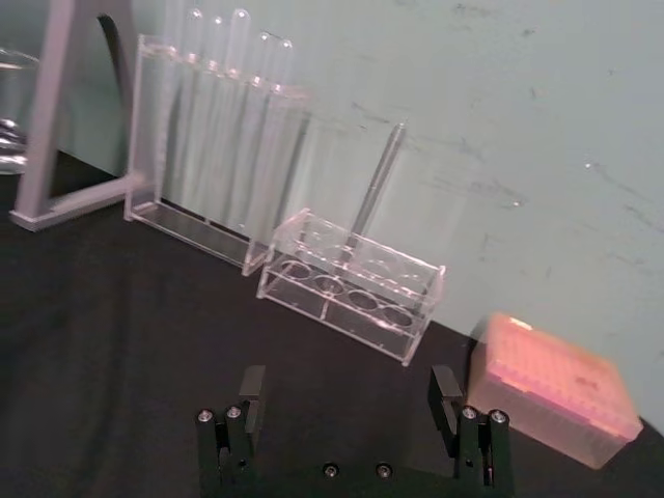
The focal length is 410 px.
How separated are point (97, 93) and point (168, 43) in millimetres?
180

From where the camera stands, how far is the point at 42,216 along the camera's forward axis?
38.0 centimetres

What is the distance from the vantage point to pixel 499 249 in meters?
0.39

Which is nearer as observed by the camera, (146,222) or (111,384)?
(111,384)

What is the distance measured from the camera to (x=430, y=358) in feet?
1.27

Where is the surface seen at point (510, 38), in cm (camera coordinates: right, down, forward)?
(14.7, -17.0, 32.7)

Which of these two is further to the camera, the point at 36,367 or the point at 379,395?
the point at 379,395

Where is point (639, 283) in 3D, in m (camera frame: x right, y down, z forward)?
(0.278, 0.031, 0.362)

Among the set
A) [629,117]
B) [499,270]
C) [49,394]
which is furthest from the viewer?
[499,270]

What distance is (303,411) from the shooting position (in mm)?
292

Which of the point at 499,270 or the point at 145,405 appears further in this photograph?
the point at 499,270

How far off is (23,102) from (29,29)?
12.6cm

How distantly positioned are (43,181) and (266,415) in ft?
0.96

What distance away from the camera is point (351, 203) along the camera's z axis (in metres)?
0.43

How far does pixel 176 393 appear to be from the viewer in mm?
273

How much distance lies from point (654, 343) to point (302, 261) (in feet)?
1.13

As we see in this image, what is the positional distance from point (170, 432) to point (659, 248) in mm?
408

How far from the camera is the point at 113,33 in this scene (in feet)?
1.25

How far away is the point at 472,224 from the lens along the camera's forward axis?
394mm

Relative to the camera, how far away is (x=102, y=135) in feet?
1.68

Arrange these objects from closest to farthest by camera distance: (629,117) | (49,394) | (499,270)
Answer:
(49,394), (629,117), (499,270)

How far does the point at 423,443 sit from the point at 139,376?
208 millimetres

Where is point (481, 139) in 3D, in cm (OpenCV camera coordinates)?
(13.6, -9.8, 36.3)
